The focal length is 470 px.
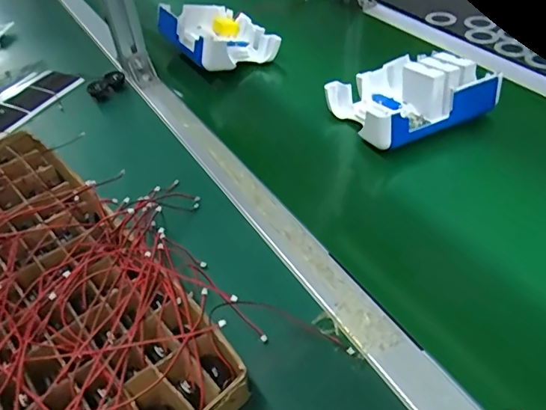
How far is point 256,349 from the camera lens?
40.1 centimetres

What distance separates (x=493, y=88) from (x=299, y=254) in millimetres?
331

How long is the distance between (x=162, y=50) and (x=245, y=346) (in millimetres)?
645

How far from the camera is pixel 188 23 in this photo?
811 millimetres

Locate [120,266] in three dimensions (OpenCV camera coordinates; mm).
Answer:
(-133, 54, 406)

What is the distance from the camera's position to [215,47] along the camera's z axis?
2.258 ft

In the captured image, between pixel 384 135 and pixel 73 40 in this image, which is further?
pixel 73 40

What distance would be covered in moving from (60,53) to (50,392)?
73.5cm

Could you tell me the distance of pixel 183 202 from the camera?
0.510 metres

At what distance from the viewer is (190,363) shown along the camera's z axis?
13.87 inches

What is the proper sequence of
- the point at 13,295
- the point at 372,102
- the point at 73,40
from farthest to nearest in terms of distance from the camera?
the point at 73,40, the point at 372,102, the point at 13,295

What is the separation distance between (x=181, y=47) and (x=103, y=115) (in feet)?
0.650

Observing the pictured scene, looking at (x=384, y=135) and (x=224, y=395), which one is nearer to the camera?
(x=224, y=395)

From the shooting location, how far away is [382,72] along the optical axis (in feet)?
2.162

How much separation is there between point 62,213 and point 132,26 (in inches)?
14.93

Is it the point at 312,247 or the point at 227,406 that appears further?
the point at 312,247

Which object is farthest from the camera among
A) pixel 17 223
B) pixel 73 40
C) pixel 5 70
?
pixel 73 40

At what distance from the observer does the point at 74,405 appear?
13.06 inches

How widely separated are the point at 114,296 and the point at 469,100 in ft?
1.501

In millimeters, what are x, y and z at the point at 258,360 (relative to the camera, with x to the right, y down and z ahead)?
(-13, 134, 402)

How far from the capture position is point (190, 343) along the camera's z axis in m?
0.354

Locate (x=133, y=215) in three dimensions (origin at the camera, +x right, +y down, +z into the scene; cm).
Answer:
(-13.6, 1.0, 45.6)

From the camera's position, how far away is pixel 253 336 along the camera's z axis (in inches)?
15.74
